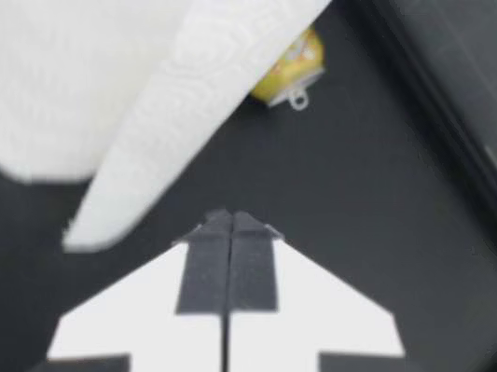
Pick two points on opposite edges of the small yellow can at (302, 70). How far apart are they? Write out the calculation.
True size ≈ 6.1 cm
Opposite edges: (273, 106), (323, 46)
Size in pixels = √((323 − 273)² + (106 − 46)²) = 78 px
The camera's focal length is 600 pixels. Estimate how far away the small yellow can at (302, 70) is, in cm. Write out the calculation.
Distance = focal length × true size ÷ size in pixels = 600 × 6.1 ÷ 78 = 46.9 cm
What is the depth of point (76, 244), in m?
0.385
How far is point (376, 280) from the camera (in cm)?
48.2
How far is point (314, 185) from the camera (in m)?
0.486
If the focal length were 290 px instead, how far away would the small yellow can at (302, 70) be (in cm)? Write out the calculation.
Distance = focal length × true size ÷ size in pixels = 290 × 6.1 ÷ 78 = 22.7 cm
